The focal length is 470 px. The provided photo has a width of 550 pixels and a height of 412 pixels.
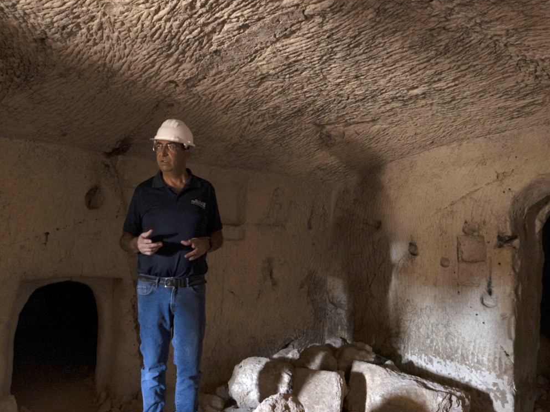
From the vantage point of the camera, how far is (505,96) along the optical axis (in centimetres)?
269

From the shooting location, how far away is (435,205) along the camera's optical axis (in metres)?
3.50

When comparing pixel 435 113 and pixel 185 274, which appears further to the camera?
pixel 435 113

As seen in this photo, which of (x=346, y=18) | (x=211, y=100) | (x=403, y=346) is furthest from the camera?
(x=403, y=346)

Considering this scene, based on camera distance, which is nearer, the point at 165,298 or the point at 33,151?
the point at 165,298

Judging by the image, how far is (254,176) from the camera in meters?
3.84

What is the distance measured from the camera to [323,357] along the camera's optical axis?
3.27m

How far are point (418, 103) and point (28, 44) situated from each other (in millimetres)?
2090

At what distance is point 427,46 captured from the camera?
2248mm

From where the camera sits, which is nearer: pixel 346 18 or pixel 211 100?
pixel 346 18

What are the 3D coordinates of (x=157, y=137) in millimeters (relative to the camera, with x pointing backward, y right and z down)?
(-2238, -541, -318)

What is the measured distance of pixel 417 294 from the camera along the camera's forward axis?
3.58 m

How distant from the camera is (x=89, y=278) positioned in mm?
3132

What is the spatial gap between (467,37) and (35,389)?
3.33m

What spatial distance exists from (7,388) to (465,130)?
327 centimetres

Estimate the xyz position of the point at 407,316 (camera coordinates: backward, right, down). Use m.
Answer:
(-3.63, 1.04, 0.86)

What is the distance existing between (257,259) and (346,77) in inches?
70.1

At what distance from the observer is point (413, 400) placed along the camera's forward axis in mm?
2811

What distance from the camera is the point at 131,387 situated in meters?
3.13

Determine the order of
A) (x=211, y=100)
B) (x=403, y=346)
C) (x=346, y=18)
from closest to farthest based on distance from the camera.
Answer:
(x=346, y=18)
(x=211, y=100)
(x=403, y=346)

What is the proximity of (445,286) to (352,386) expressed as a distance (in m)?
1.01

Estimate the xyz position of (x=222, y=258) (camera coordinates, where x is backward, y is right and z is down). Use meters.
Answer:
(-3.63, -0.39, 0.40)

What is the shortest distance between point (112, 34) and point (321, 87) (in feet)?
3.77
